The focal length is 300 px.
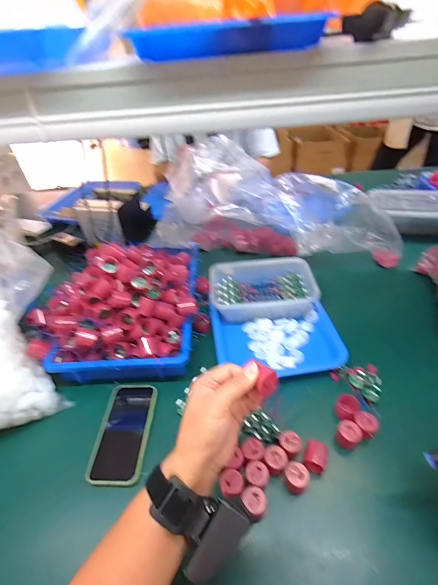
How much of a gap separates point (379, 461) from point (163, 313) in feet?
1.303

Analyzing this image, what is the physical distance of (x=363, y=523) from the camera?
14.53 inches

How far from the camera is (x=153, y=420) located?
0.486m

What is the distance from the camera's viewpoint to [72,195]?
1146 millimetres

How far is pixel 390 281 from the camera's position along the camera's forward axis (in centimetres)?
74.7

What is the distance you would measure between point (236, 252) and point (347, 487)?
58.9 cm

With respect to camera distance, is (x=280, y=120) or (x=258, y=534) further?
(x=280, y=120)

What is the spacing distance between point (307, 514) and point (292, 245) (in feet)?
1.938

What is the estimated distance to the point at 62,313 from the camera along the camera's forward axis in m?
0.551

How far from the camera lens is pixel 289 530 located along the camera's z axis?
1.213ft

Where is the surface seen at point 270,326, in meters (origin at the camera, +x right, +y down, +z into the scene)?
(0.104, 0.068, 0.604)

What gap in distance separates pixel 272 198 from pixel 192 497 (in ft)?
2.451

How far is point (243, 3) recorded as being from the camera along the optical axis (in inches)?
12.45

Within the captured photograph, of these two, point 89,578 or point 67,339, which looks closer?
point 89,578

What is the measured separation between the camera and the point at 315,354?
1.828ft

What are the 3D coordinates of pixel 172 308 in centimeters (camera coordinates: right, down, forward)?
(-8.4, 2.9, 54.3)

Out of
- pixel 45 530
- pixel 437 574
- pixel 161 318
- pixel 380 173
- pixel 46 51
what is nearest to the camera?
pixel 437 574

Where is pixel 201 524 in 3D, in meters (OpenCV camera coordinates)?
(-0.016, 0.212, 0.276)

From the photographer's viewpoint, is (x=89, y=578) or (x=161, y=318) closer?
(x=89, y=578)

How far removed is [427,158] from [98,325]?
232.9 cm

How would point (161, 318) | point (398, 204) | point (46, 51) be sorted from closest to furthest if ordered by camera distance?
1. point (46, 51)
2. point (161, 318)
3. point (398, 204)

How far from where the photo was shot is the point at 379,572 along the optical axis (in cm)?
33.4

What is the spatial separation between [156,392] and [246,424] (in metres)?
0.163
